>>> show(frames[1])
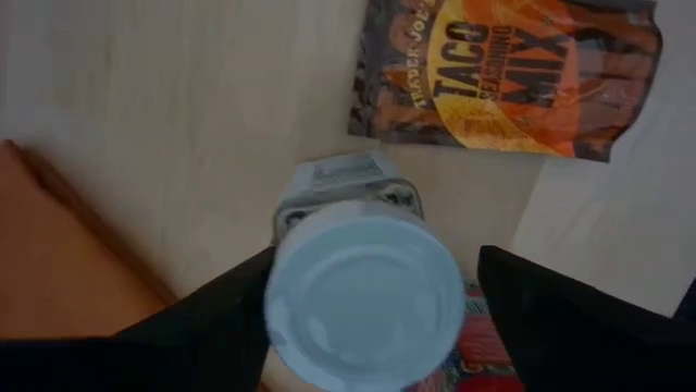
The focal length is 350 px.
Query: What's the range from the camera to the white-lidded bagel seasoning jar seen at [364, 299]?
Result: 0.08 m.
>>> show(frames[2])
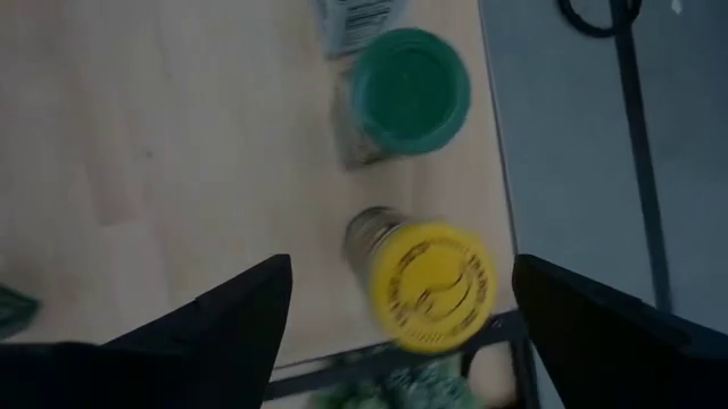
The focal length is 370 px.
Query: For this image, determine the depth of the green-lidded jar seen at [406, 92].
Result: 0.13 m.
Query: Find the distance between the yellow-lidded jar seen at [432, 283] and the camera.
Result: 0.14 m.
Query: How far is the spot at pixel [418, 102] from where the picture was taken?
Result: 0.13 m.
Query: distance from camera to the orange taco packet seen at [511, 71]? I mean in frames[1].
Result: 0.15 m.
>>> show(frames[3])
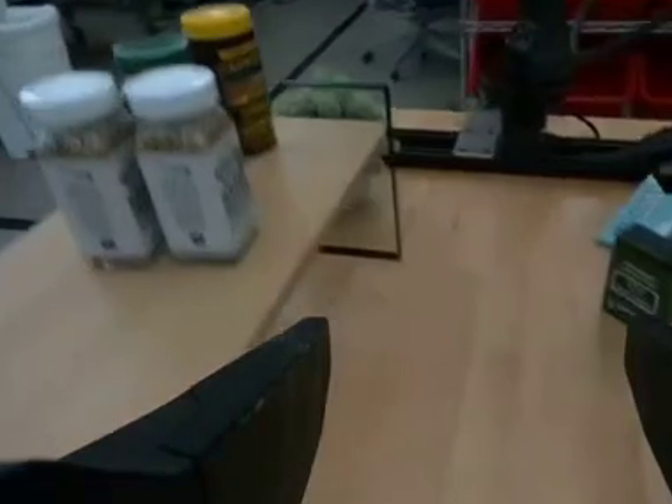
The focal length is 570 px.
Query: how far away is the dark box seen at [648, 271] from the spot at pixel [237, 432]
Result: 0.43 m.
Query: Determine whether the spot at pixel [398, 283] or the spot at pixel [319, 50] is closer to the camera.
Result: The spot at pixel [398, 283].
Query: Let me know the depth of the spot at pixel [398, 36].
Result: 3.66 m.
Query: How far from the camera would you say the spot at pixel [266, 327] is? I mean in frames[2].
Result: 0.09 m.
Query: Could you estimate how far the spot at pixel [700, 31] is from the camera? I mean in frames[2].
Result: 1.30 m.
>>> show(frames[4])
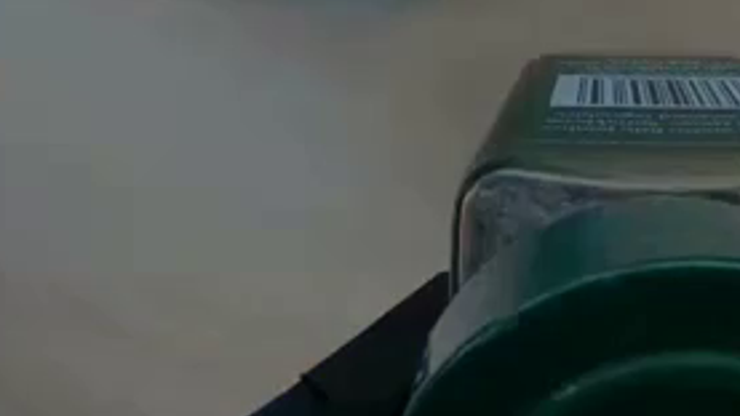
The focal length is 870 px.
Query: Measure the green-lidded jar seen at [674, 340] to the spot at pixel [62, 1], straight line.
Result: 0.34 m.
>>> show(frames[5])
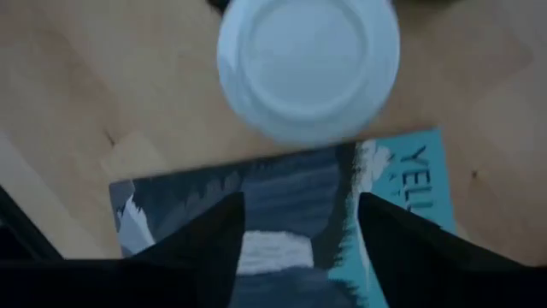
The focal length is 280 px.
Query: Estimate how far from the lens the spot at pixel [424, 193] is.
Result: 0.16 m.
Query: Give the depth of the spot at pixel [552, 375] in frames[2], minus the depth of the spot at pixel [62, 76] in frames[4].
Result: -0.28 m.
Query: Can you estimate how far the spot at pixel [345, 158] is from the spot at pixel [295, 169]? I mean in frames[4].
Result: 0.02 m.
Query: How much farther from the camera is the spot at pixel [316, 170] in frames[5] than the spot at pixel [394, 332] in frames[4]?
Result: 0.08 m.
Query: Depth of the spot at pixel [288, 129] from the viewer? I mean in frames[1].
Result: 0.17 m.
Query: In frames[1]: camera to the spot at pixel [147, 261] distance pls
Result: 0.18 m.
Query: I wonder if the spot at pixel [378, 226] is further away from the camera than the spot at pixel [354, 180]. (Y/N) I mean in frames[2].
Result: N.
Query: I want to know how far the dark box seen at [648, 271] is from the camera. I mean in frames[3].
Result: 0.41 m.
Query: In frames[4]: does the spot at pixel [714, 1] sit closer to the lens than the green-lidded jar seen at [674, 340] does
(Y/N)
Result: N.
